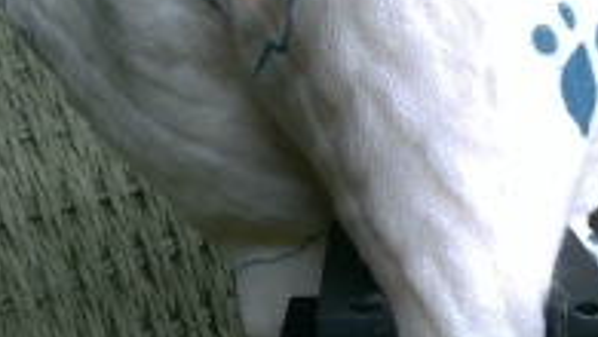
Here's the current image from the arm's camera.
Q1. Quick one: depth of pixel (501,292)?
A1. I'd say 7.5 centimeters.

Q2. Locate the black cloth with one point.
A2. I can't spot any black cloth.

Q3. Please tell me the depth of pixel (381,335) as seen from the camera.
A3. I'd estimate 7.7 centimeters.

Q4. Report the depth value at the cloth @ (427,130).
A4. Around 7.4 centimeters.

